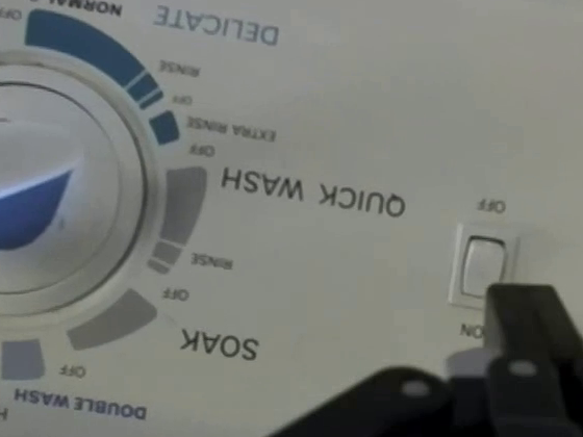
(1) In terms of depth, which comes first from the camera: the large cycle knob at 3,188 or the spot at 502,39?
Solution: the large cycle knob at 3,188
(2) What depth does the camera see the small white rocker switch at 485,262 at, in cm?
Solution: 19.2 cm
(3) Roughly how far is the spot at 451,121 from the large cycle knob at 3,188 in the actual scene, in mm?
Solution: 108 mm
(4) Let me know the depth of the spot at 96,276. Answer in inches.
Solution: 7.7 in
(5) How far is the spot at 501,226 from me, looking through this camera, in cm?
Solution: 19.4 cm
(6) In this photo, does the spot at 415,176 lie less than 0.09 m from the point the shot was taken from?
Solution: no
